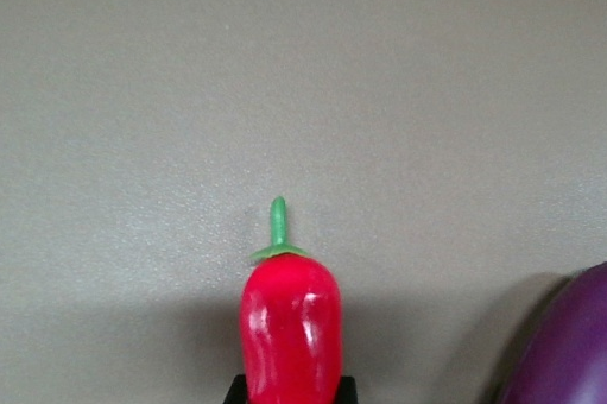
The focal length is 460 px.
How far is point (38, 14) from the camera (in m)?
0.162
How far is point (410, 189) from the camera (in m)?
0.174
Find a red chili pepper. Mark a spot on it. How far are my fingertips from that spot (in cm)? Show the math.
Where the fingertips would meet: pixel (293, 403), depth ≈ 16.4 cm
Red chili pepper: pixel (290, 314), depth ≈ 13.4 cm
Forward = object depth - fingertip depth = 13.4 - 16.4 = -3.0 cm
Right of the fingertips ≈ 0.1 cm
Down from the fingertips ≈ -3.8 cm
Total distance = sqrt(forward^2 + right^2 + down^2) = sqrt((-3.0)^2 + 0.1^2 + (-3.8)^2) = 4.8 cm
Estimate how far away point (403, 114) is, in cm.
17.7
